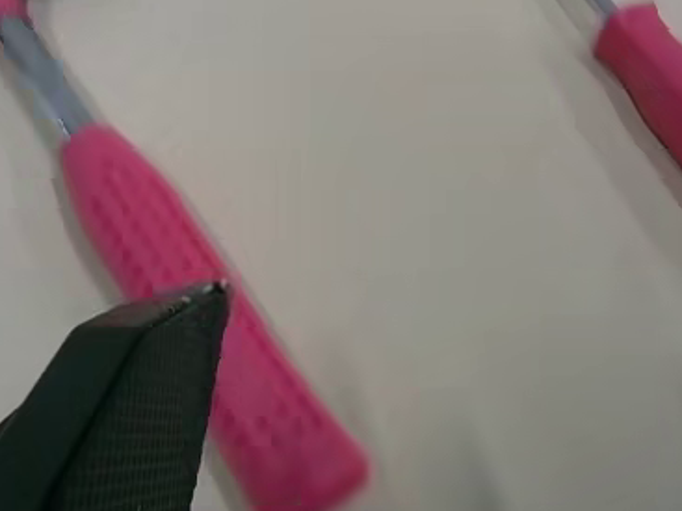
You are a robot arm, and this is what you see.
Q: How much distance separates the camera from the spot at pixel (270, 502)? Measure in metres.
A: 0.140 metres
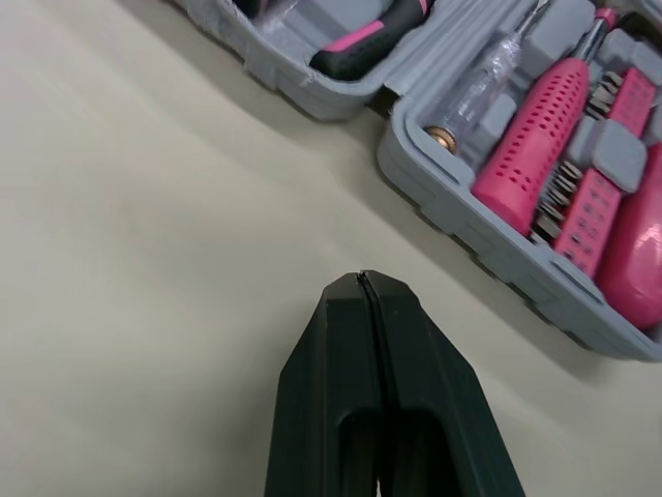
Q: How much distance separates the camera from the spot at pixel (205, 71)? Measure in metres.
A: 0.132 metres
